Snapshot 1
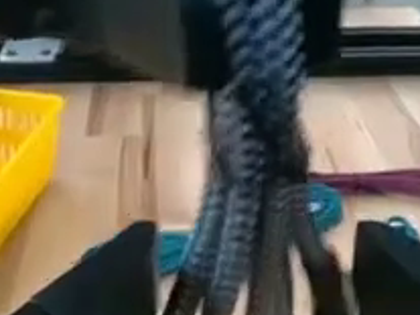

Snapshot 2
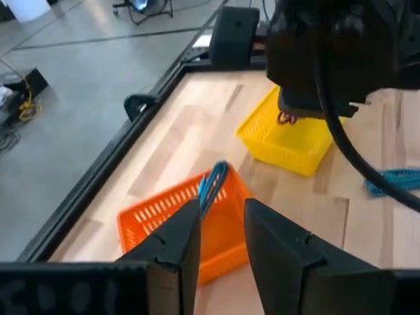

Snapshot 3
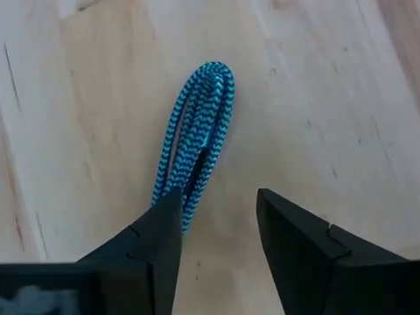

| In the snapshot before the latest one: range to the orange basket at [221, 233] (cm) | 34.9 |
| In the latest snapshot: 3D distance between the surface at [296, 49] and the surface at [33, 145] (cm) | 13.0 |
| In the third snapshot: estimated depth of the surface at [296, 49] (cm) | 11.7 |
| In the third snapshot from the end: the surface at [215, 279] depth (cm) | 9.0 |
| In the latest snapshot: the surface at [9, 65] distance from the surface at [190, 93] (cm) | 10.1 |
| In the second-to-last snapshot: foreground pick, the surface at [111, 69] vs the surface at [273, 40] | surface at [273, 40] |
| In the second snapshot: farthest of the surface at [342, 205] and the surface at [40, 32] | surface at [40, 32] |
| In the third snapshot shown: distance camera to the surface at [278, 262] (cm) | 9.3 |
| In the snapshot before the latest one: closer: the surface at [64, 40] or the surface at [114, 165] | surface at [114, 165] |
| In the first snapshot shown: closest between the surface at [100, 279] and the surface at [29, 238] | surface at [100, 279] |
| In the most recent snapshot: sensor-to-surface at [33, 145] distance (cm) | 13.8 |
